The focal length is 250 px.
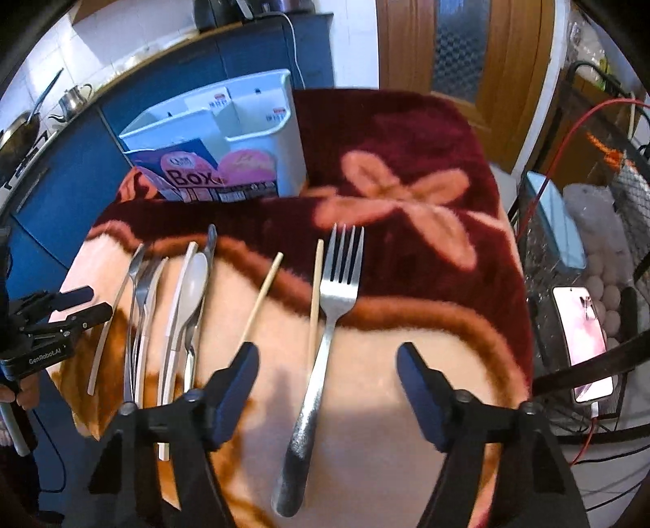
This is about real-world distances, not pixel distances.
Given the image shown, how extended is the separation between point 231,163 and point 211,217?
6.3cm

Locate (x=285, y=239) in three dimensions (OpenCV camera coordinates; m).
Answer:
(-0.033, -0.035, 0.200)

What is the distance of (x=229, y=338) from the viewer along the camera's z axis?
0.543ft

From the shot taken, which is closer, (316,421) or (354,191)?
(316,421)

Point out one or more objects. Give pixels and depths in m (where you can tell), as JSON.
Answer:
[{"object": "steel fork", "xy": [325, 345], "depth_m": 0.153}, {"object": "wooden door", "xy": [467, 45]}, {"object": "phone", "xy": [581, 337]}]

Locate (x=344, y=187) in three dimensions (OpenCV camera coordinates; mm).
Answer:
(20, -100, 248)

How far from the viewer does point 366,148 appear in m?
0.25

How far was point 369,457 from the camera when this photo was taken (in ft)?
0.40

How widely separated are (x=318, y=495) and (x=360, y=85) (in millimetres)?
1668

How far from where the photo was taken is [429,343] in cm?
14.8

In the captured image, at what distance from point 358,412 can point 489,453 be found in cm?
10.0

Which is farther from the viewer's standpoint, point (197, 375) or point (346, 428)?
point (197, 375)

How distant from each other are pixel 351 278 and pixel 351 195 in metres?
0.11

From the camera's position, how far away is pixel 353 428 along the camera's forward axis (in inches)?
5.13

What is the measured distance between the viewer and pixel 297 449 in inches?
4.83

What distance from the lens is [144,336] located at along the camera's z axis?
16.7cm

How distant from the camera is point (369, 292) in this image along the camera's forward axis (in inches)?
6.69

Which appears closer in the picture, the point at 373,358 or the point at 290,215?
the point at 373,358
